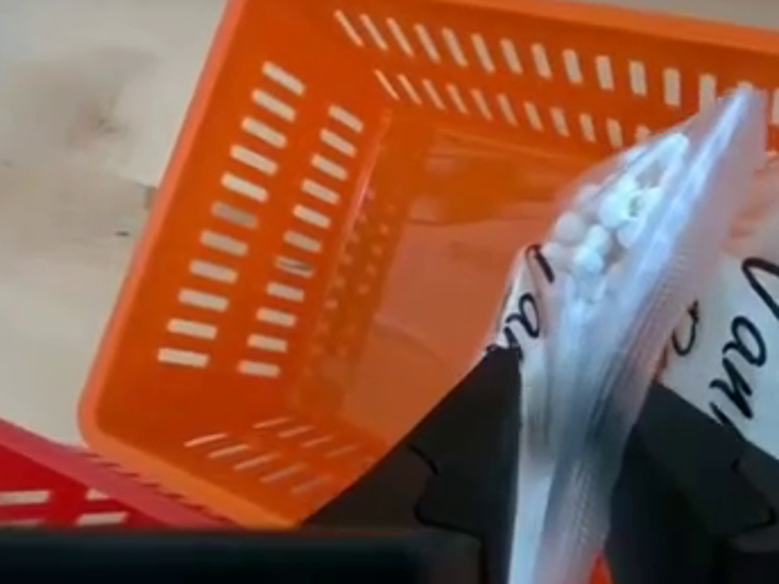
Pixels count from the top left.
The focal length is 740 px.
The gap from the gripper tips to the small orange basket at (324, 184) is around 10.4 centimeters.
